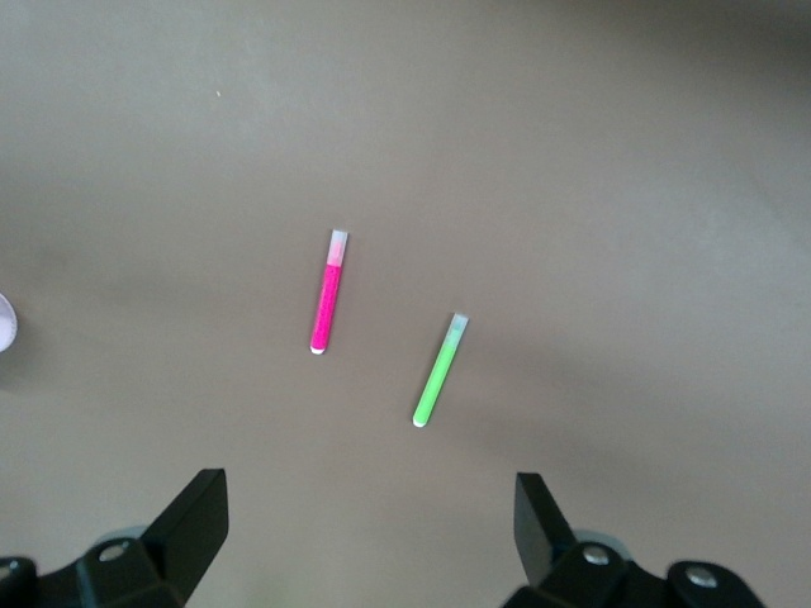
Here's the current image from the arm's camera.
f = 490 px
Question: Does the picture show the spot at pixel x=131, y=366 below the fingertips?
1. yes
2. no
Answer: 2

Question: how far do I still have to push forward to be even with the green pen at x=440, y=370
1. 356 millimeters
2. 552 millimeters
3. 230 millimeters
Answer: 1

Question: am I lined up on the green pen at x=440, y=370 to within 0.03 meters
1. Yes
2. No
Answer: 2

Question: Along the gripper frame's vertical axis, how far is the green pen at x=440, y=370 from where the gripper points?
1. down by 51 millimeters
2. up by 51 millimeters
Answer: 1

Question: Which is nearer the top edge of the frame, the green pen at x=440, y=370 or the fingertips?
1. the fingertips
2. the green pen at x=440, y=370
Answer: 2

